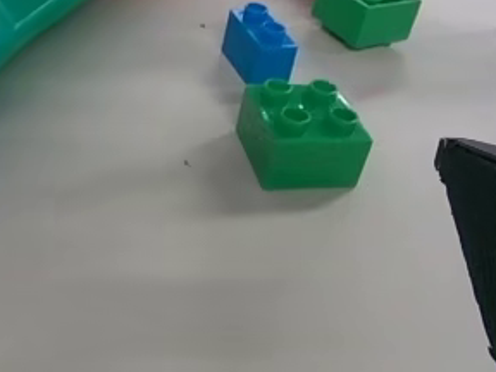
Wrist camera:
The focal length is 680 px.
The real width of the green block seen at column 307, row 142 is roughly four centimetres.
